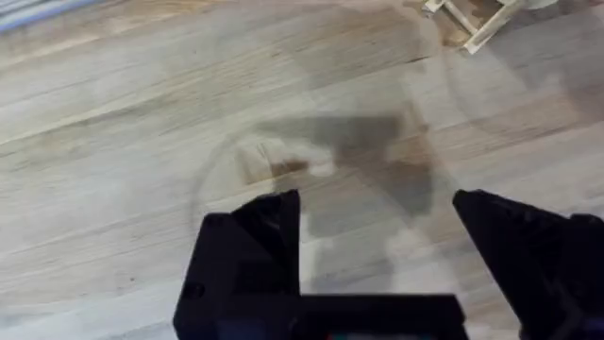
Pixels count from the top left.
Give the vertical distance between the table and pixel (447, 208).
approx. 0.0 cm
